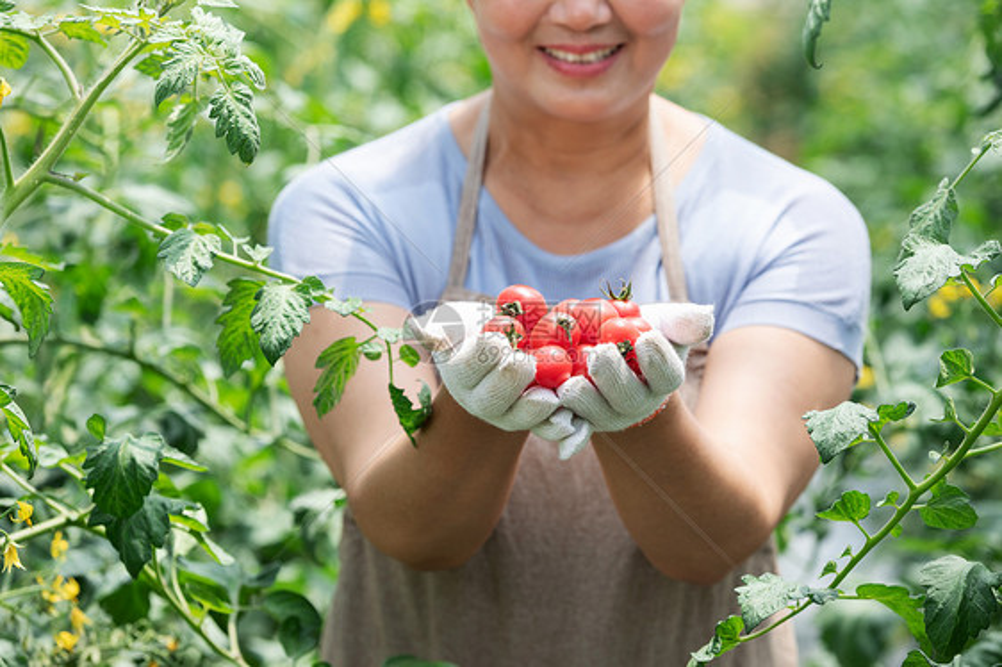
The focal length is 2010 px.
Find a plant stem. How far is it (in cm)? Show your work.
Position in the image: (154, 225)
Edges: (45, 177), (298, 280)
Size in the image = sqrt((298 - 45)**2 + (280 - 177)**2) = 273 px
Actual size ~ 18.9 cm
Depth = focal length * actual size / size in the image = 2010 * 18.9 / 273 = 139.2 cm
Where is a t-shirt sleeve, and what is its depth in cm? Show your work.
Position in the image: (812, 273)
Edges: (801, 332), (828, 184)
Size in the image = sqrt((828 - 801)**2 + (332 - 184)**2) = 150 px
Actual size ~ 12.6 cm
Depth = focal length * actual size / size in the image = 2010 * 12.6 / 150 = 168.8 cm
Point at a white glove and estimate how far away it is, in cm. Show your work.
Position in the image: (482, 366)
Edges: (428, 312), (539, 423)
Size in the image = sqrt((539 - 428)**2 + (423 - 312)**2) = 157 px
Actual size ~ 10.6 cm
Depth = focal length * actual size / size in the image = 2010 * 10.6 / 157 = 135.7 cm
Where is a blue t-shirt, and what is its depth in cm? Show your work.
Position in the image: (719, 214)
Edges: (275, 214), (869, 257)
Size in the image = sqrt((869 - 275)**2 + (257 - 214)**2) = 596 px
Actual size ~ 50.6 cm
Depth = focal length * actual size / size in the image = 2010 * 50.6 / 596 = 170.6 cm
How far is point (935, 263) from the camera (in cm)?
128.7
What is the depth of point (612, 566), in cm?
170.4
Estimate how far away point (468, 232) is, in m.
1.720
